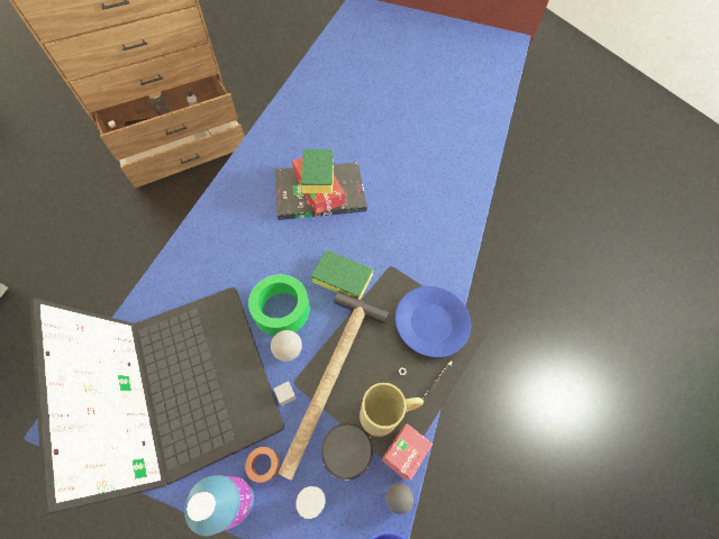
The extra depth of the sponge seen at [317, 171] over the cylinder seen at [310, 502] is 28cm.
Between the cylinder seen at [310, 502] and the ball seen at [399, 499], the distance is 14cm.
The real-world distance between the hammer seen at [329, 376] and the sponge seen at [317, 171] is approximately 44cm.
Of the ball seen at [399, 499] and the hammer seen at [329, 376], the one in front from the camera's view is the ball.
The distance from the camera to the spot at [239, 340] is 73cm.
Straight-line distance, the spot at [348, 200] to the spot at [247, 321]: 36cm.
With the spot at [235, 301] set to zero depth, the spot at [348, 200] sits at 13cm.
